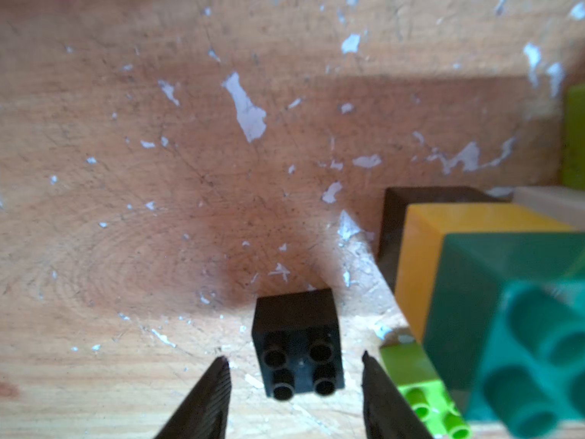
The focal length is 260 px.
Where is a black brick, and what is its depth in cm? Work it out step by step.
Position in the image: (298, 342)
Edge pixels: (255, 351), (340, 340)
Apparent size = √((340 - 255)² + (351 - 340)²) = 86 px
True size ≈ 3.1 cm
Distance from the camera = focal length · true size / apparent size = 260 · 3.1 / 86 = 9.4 cm
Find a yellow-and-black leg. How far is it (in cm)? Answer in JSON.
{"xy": [433, 246], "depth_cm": 6.3}
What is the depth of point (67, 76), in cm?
8.0
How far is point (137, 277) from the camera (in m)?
0.106
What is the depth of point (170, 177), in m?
0.092
